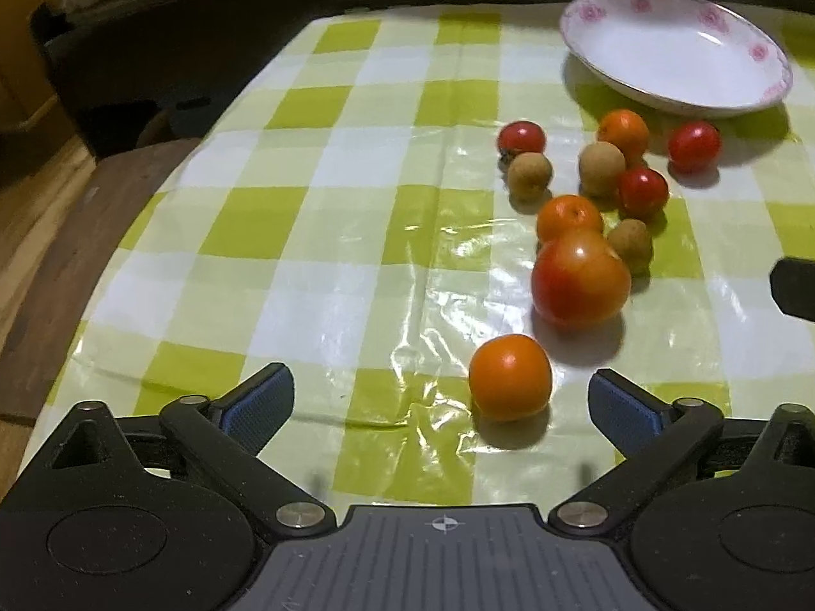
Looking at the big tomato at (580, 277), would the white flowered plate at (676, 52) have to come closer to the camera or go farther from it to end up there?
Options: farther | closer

closer

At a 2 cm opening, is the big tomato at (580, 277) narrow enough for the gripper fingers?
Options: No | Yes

No

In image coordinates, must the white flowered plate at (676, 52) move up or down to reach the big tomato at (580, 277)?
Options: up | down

down

